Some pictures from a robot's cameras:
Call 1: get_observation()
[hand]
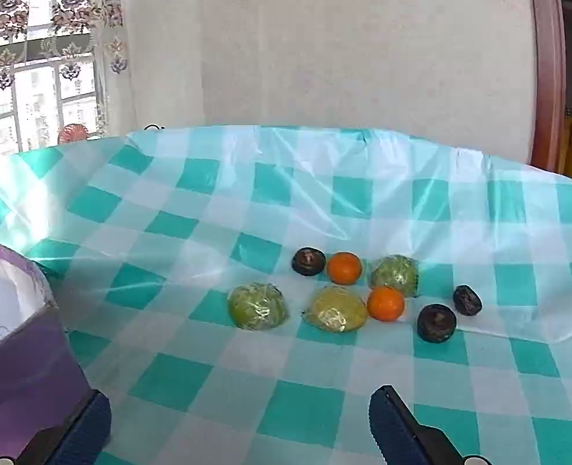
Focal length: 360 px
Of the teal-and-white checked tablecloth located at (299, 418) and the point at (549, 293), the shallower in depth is the teal-and-white checked tablecloth located at (299, 418).
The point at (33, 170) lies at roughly 37 centimeters from the camera.
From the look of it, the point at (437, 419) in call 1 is 23 centimeters from the camera.
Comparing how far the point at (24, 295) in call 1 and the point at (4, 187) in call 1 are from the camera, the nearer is the point at (24, 295) in call 1.
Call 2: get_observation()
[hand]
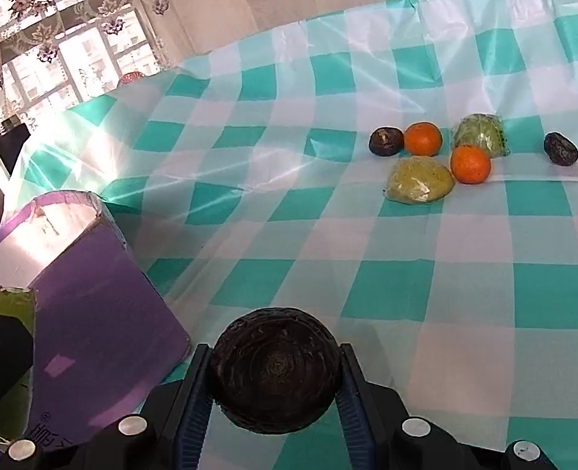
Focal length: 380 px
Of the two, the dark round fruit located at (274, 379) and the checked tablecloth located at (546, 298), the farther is the checked tablecloth.
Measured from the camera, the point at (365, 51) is 44 centimeters away.
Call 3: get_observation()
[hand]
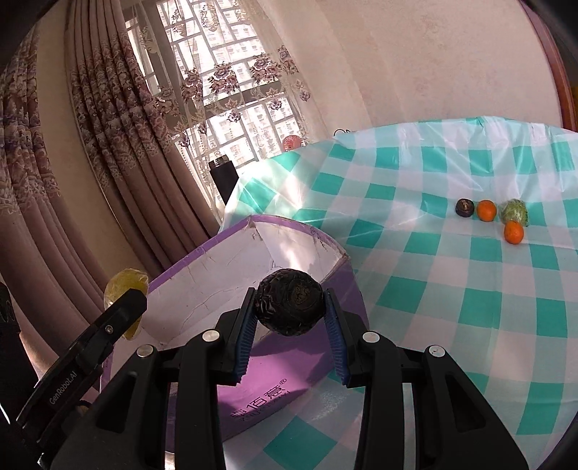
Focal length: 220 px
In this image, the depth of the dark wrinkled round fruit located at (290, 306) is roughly 11 centimeters.
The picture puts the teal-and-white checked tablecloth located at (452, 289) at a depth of 23 centimeters.
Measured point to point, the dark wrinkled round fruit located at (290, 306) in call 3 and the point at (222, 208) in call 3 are 102 centimeters apart.
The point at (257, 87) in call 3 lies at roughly 99 centimeters from the camera.
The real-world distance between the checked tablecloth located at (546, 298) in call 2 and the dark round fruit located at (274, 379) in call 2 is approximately 19 centimeters.
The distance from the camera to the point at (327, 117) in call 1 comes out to 98 centimeters.
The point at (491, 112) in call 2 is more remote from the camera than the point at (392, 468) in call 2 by 31 centimeters.
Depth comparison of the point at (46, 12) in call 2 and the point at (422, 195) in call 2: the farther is the point at (46, 12) in call 2.
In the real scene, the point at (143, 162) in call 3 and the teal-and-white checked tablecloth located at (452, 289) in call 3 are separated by 94 centimeters, point to point.
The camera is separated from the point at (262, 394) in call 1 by 26 centimeters.
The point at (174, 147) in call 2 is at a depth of 46 centimeters.
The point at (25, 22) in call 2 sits 80 centimeters from the camera.
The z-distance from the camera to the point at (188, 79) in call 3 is 75 centimeters.
